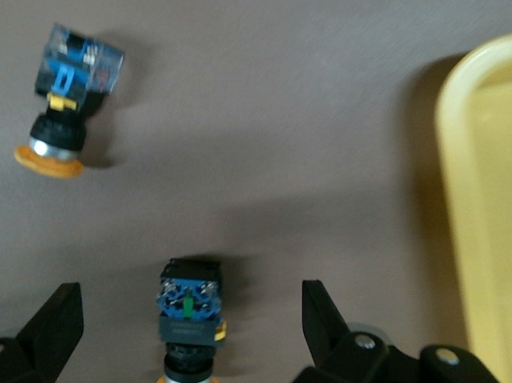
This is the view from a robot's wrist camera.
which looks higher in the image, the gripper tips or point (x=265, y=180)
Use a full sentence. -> Point (x=265, y=180) is higher in the image.
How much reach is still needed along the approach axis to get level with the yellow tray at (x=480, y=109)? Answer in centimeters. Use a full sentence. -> The fingertips would draw level with the yellow tray at (x=480, y=109) after a forward move of 5.0 cm.
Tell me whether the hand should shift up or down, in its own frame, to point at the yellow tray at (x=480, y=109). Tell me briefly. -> Go up.
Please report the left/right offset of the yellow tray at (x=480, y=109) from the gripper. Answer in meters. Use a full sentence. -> The arm's lateral step to align the jaws with the yellow tray at (x=480, y=109) is 0.157 m right.
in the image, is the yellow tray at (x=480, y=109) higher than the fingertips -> Yes.
